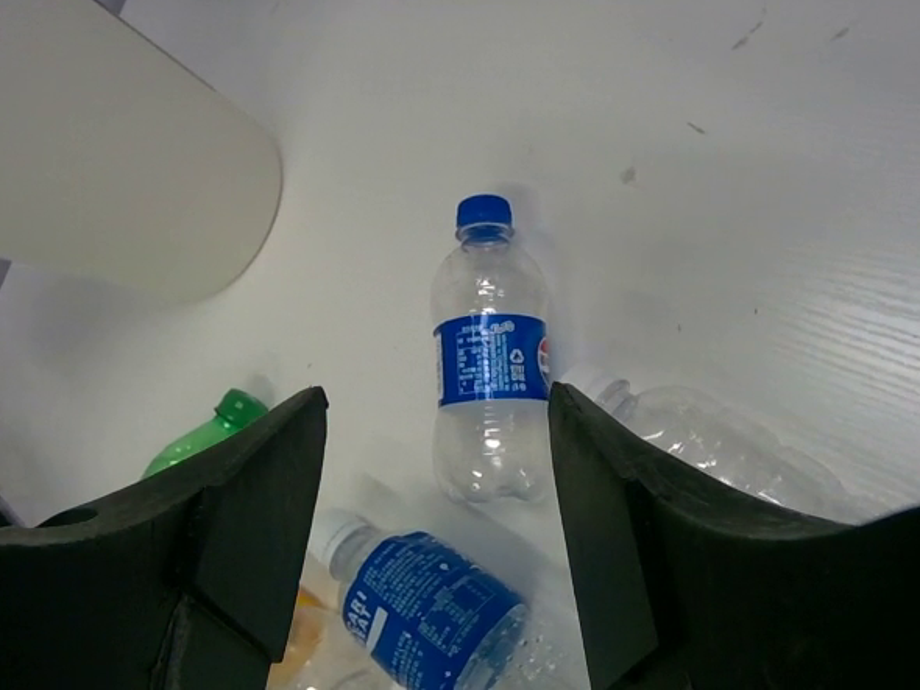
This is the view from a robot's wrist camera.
To drop the green bottle located at (239, 408) out of the shot soonest, which way should the camera pan, right or left? Format: JSON
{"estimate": "right"}
Which is safer from a crop that removes the top part of the photo, the blue cap located at (484, 207) or the green bottle located at (239, 408)? Format: JSON
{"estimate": "the green bottle"}
If a vertical line is drawn on the image halfway between the blue cap located at (484, 207) and the green bottle located at (239, 408), is the green bottle located at (239, 408) to its right or left? Format: JSON
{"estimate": "left"}
Scrolling through this picture from its lower end, which of the blue-capped bottle located at (488, 292) or the white cap located at (336, 525) do you come across first? Format: JSON
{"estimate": "the white cap"}
